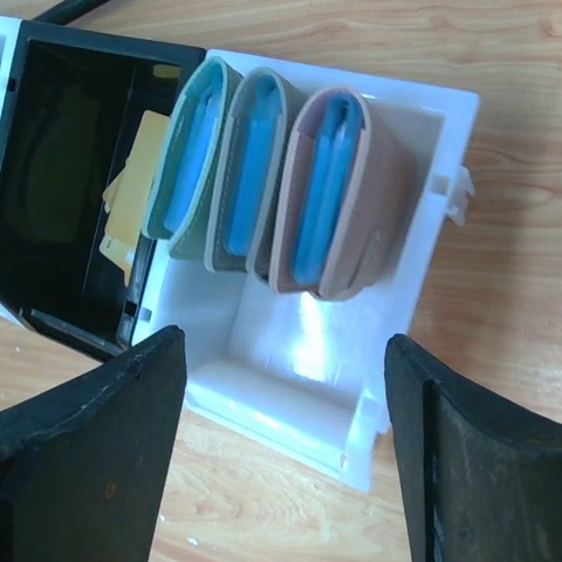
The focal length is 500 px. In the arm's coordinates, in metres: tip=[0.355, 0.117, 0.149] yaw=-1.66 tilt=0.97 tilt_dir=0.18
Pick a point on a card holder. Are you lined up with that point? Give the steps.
Card holder: at (269, 100)
Spot straight below the gripper: (385, 320)
Offset right in the picture ≈ -0.018 m
Offset up in the picture ≈ 0.085 m
Picture right, in the arm's axes = (cos(yaw), sin(yaw)) = (cos(-1.66), sin(-1.66)) = (-0.089, -0.996)
Picture up, in the arm's axes = (-sin(yaw), cos(yaw)) = (0.996, -0.089)
Move = offset right × picture right + offset up × picture up = -0.018 × (-0.089, -0.996) + 0.085 × (0.996, -0.089) = (0.086, 0.010) m
New position = tip + move = (0.355, 0.117) + (0.086, 0.010) = (0.441, 0.127) m
Distance to move = √(0.086² + 0.010²) = 0.087 m
Lined up (within 0.02 m)? 0.087 ≥ 0.02, so no
